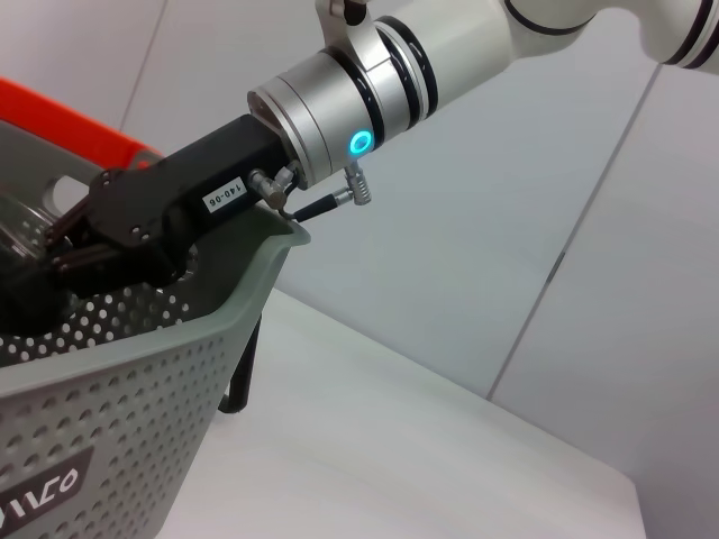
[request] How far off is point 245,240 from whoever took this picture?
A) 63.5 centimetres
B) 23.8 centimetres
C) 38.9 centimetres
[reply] C) 38.9 centimetres
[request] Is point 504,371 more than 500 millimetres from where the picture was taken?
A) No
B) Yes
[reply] B) Yes
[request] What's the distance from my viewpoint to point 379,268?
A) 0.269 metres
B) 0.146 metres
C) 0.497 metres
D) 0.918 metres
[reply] D) 0.918 metres
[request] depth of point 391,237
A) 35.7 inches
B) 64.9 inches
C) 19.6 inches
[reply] A) 35.7 inches
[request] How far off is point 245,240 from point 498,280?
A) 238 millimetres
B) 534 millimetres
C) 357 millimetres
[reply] B) 534 millimetres
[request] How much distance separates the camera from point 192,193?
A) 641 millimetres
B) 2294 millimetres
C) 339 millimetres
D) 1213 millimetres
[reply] C) 339 millimetres
